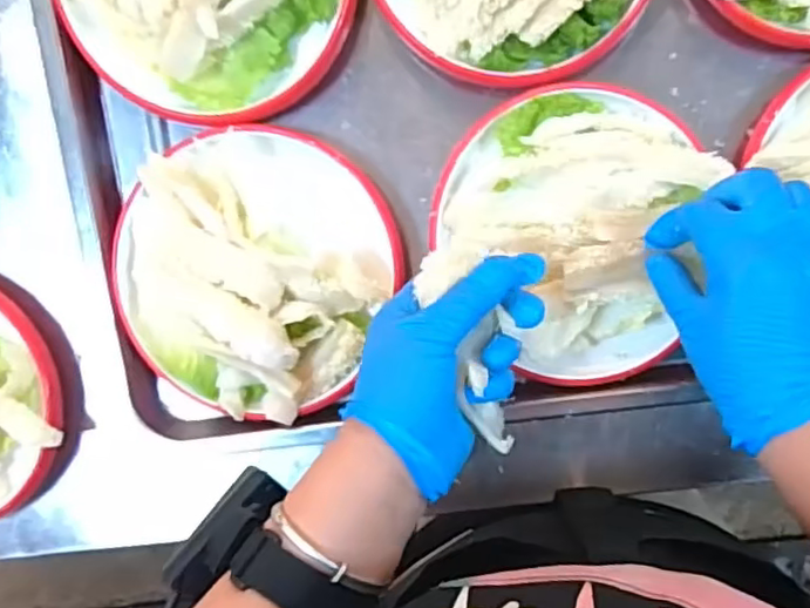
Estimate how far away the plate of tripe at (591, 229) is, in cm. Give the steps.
Edges: (617, 86), (525, 378)
Physical size ≈ 18.3 cm
Apparent size = √((617 - 525)² + (378 - 86)²) = 306 px
Focal length ≈ 740 px
Distance = focal length × physical size / apparent size = 740 × 18.3 / 306 = 44.3 cm
